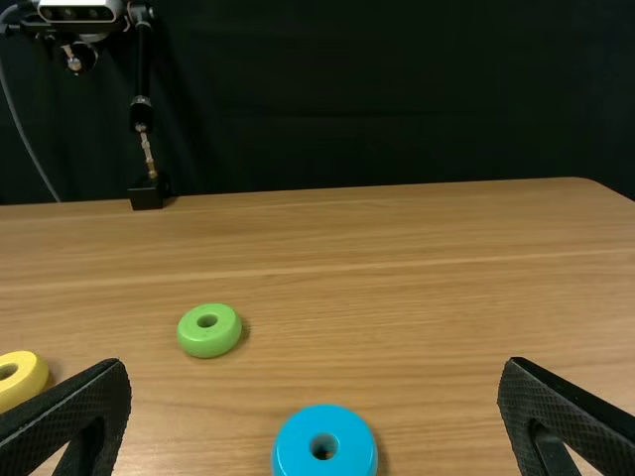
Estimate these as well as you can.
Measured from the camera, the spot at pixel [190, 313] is 33.5 cm away.
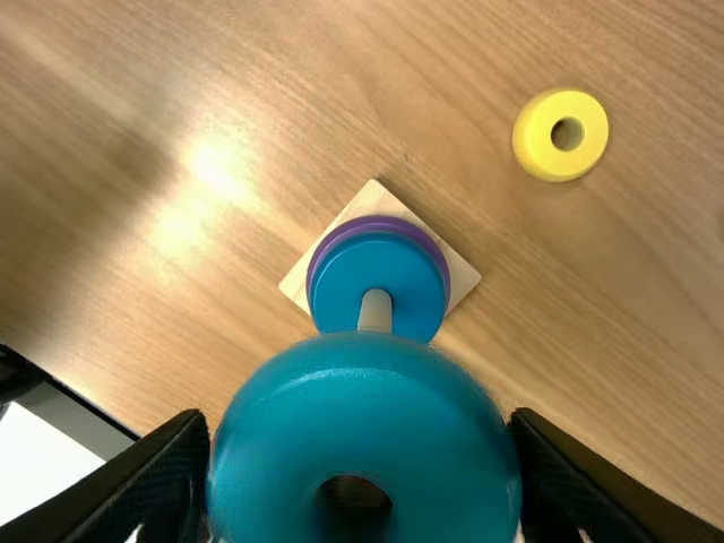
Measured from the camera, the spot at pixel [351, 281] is 21.3 cm away.
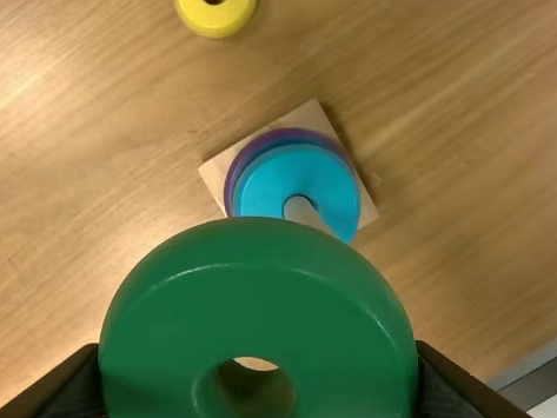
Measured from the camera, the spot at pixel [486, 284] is 32.3 cm away.
